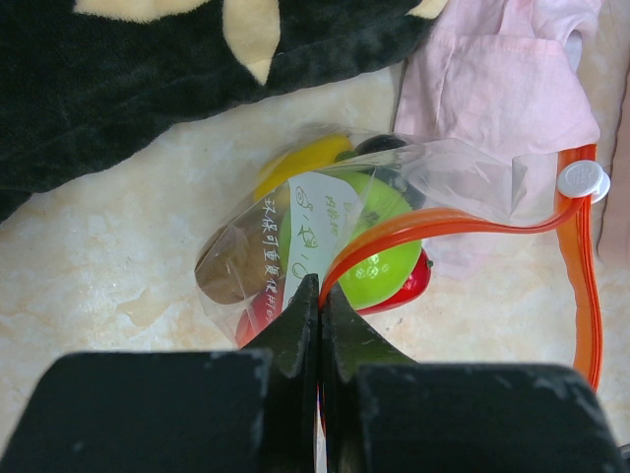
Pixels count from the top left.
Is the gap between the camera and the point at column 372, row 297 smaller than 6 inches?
no
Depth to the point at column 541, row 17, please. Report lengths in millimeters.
The camera is 312 millimeters from the point at column 541, row 17.
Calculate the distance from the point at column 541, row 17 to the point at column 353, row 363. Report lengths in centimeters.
About 36.0 centimeters, straight-line.
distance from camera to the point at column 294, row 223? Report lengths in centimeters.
The depth is 19.3 centimeters.
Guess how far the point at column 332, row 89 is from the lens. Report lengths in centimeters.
Depth: 34.5 centimeters.
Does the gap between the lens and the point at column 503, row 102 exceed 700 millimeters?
no
